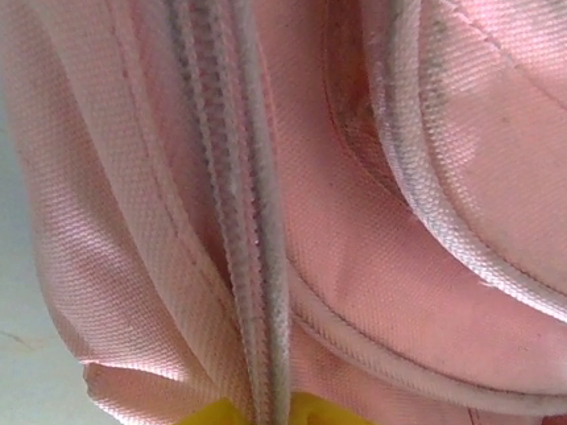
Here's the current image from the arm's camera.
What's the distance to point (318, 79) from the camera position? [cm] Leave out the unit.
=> 10.3
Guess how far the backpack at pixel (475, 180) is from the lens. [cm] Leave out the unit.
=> 10.4
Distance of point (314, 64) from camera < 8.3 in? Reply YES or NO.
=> YES
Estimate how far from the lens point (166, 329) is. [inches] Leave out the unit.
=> 3.8
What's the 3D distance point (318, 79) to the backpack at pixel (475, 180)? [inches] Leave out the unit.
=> 1.5
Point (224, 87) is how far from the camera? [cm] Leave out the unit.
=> 7.8
